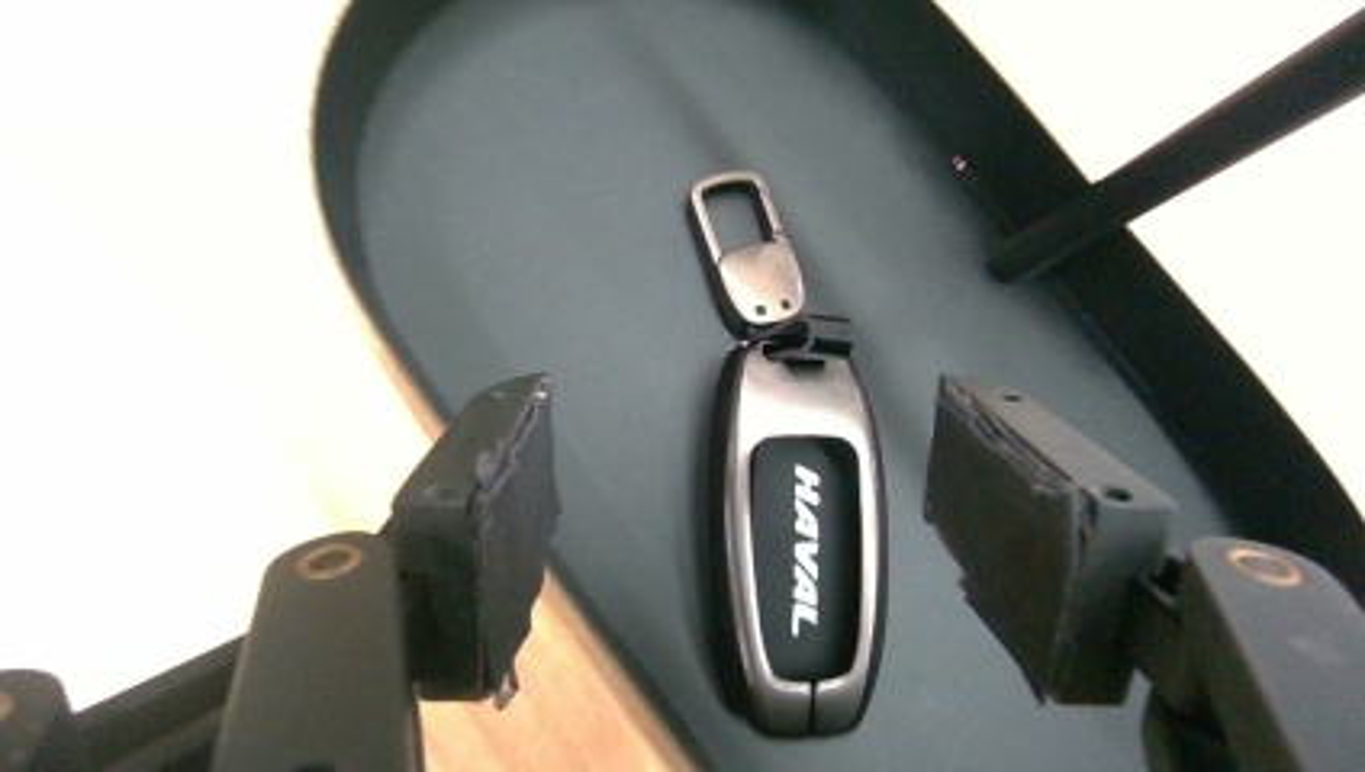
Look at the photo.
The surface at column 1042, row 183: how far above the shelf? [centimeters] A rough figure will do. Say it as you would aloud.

Two centimetres

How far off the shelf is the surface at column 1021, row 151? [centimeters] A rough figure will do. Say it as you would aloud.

Two centimetres

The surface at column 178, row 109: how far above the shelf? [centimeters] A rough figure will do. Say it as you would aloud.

Zero centimetres

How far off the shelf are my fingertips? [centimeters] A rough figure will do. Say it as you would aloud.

Six centimetres

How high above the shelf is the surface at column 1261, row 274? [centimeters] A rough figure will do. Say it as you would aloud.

Zero centimetres

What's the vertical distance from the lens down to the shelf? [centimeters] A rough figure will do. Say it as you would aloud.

Seventeen centimetres

